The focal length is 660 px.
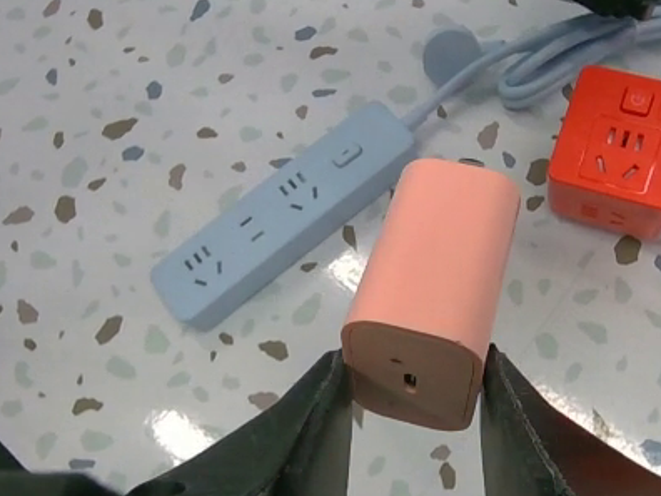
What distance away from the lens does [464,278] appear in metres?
0.12

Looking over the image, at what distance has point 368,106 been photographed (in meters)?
0.41

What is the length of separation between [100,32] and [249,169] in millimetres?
183

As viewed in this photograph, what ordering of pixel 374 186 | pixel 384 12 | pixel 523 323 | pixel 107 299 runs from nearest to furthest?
pixel 523 323 → pixel 374 186 → pixel 107 299 → pixel 384 12

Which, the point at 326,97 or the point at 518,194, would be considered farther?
the point at 326,97

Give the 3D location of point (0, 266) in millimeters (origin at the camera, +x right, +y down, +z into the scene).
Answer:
(-216, 13, 465)

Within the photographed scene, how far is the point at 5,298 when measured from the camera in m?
0.45

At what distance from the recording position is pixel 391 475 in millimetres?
342

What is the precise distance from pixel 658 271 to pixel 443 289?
27.8cm

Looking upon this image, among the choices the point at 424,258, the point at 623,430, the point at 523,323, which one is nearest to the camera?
the point at 424,258

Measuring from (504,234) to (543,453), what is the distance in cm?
5.5

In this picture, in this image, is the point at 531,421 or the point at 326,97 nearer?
the point at 531,421

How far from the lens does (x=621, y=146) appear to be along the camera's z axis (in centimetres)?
28.9

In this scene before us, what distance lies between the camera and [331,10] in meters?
0.48

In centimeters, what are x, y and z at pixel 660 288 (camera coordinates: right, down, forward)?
(18.1, 2.2, 34.1)

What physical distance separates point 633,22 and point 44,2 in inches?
17.48

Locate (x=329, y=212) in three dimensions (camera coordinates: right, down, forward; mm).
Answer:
(0, -20, 386)

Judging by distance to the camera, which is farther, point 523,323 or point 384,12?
point 384,12

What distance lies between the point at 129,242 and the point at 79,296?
0.04m

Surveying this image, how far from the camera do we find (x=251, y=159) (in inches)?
17.58

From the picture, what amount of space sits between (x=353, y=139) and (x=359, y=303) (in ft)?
0.94

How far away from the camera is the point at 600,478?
73 millimetres

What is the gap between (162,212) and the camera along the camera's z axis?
0.45 m
